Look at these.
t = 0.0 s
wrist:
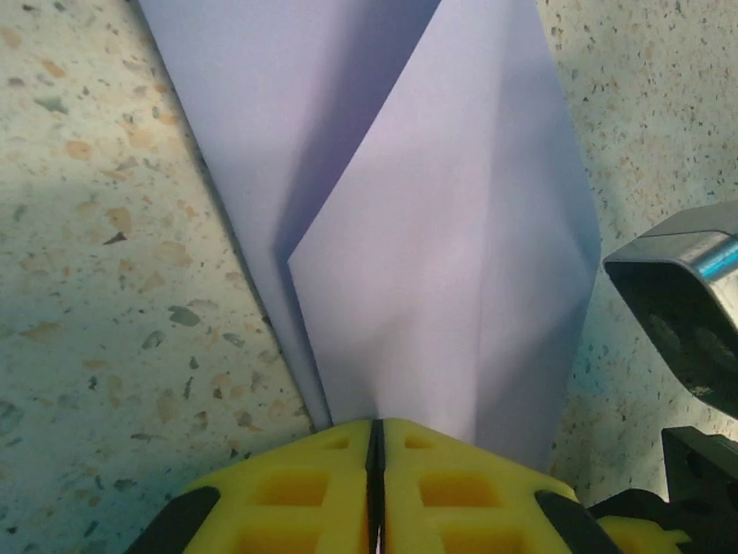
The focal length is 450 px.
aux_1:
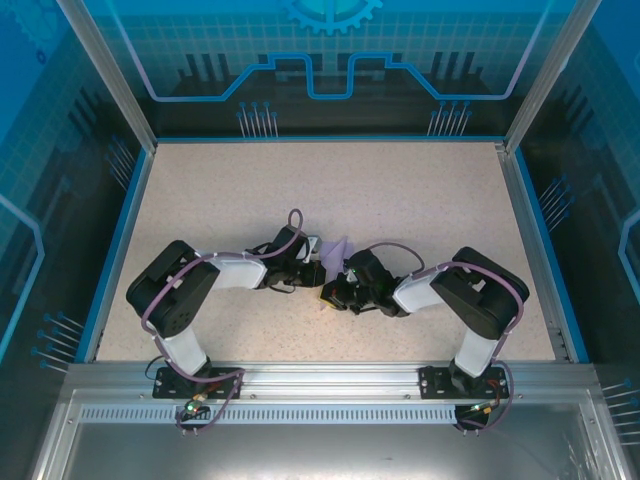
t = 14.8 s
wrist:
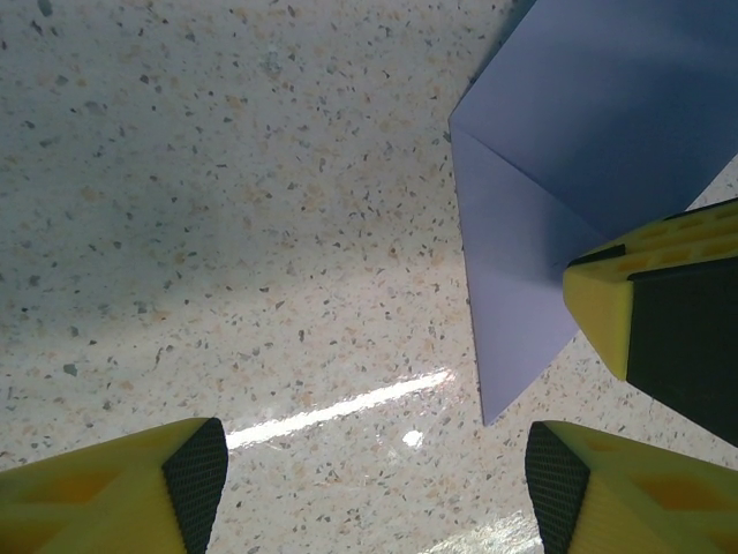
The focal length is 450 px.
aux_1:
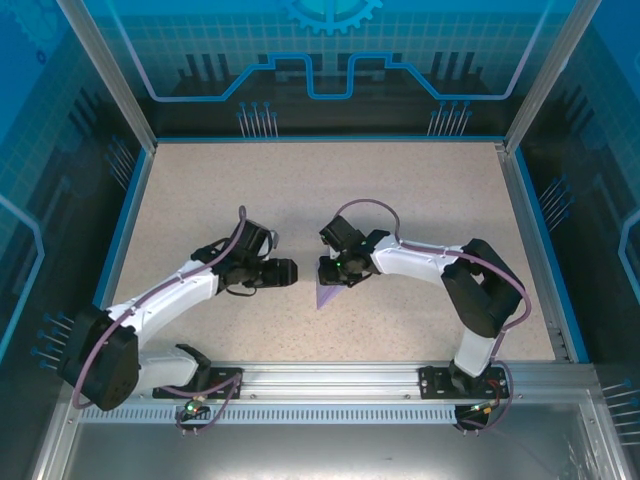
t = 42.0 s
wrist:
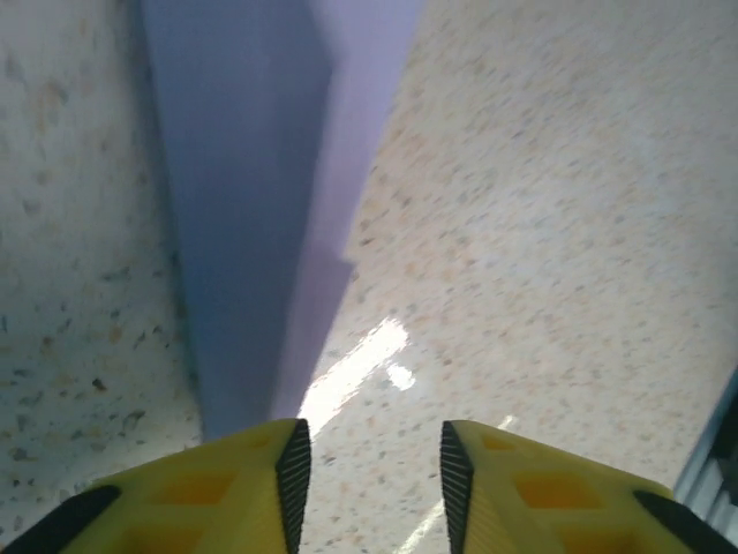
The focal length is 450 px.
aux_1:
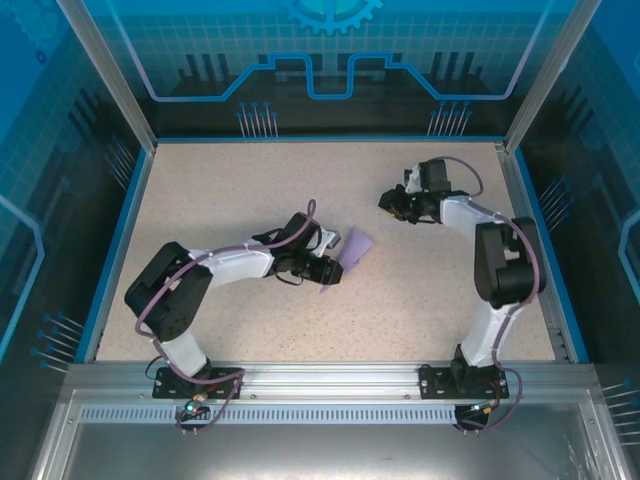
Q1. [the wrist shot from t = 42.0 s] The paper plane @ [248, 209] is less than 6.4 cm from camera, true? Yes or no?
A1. No

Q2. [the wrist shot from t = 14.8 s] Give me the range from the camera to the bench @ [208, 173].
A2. Roughly 14.7 cm.

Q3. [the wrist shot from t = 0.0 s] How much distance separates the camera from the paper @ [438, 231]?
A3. Estimated at 9.9 cm.

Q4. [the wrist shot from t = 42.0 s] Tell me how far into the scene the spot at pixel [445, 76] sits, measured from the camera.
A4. It's 16.3 cm away.

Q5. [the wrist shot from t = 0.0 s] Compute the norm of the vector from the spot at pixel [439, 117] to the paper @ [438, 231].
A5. roughly 2.5 cm

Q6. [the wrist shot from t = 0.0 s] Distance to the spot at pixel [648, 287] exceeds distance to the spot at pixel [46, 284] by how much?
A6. By about 3.4 cm.

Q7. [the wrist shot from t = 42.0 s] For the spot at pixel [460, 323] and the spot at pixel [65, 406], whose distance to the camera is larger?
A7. The spot at pixel [460, 323], I'd say.

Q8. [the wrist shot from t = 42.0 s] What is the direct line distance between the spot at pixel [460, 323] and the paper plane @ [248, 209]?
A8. 8.7 cm

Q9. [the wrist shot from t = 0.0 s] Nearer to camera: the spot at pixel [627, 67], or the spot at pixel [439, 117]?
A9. The spot at pixel [439, 117] is the nearer one.

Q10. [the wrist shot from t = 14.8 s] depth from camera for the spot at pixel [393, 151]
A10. That's 17.2 cm.

